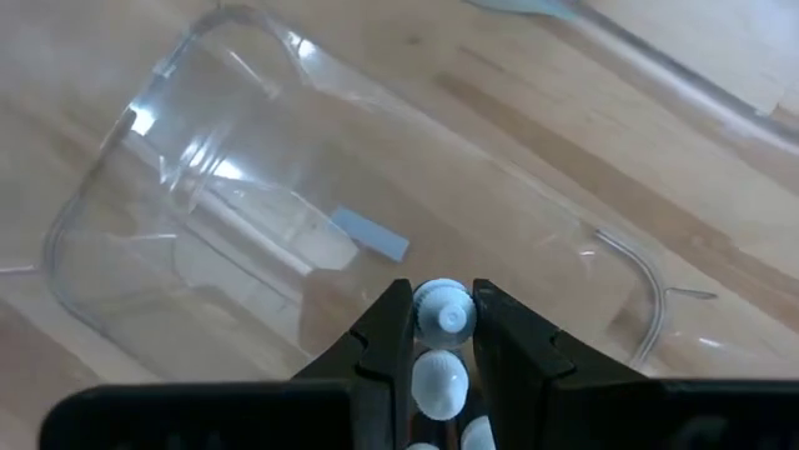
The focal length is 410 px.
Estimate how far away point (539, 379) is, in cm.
6.1
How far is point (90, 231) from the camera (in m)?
0.17
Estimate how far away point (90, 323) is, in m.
0.17
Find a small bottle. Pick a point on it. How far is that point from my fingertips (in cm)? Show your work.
Where the fingertips would meet: pixel (446, 296), depth ≈ 10.9 cm
Small bottle: pixel (445, 311), depth ≈ 9.7 cm
Ahead = object depth - fingertip depth = 9.7 - 10.9 = -1.2 cm
Right of the fingertips ≈ -0.1 cm
Down from the fingertips ≈ 0.2 cm
Straight-line distance = sqrt(ahead^2 + right^2 + down^2) = sqrt((-1.2)^2 + (-0.1)^2 + 0.2^2) = 1.2 cm
